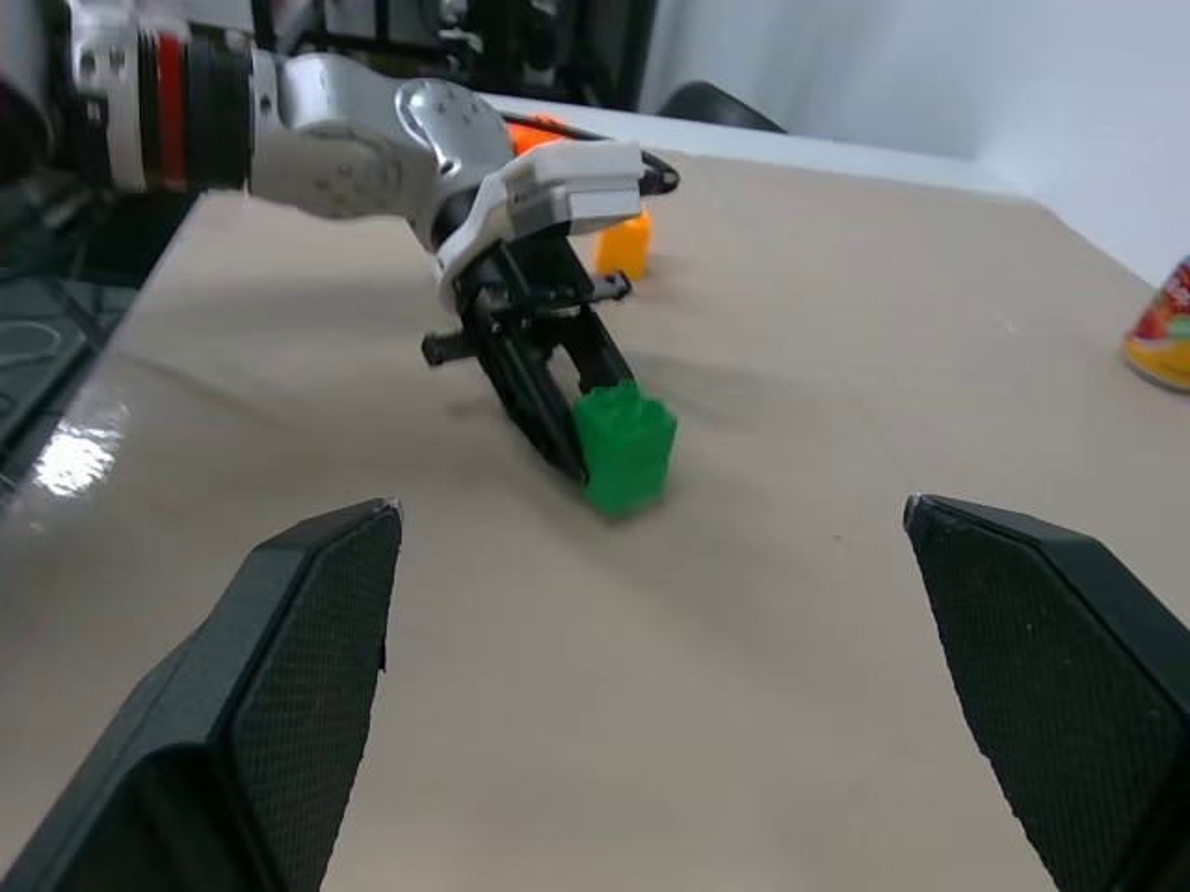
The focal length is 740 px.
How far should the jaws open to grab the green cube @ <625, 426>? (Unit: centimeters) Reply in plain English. The width of the green cube @ <625, 426> is 3.7 cm.
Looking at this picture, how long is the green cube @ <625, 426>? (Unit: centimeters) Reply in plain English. In the real world, the longest dimension of the green cube @ <625, 426> is about 5.2 cm.
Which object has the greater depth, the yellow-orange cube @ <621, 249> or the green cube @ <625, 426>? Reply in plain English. Between the yellow-orange cube @ <621, 249> and the green cube @ <625, 426>, the one lying at greater depth is the yellow-orange cube.
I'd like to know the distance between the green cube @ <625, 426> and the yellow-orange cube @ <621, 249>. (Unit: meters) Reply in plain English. The 3D distance between the green cube @ <625, 426> and the yellow-orange cube @ <621, 249> comes to 0.202 m.
